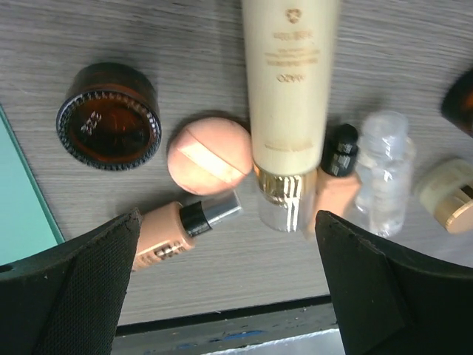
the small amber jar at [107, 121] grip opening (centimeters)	4.2
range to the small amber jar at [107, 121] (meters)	0.132
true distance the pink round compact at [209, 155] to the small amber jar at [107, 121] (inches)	2.6
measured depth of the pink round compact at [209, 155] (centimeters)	18.2
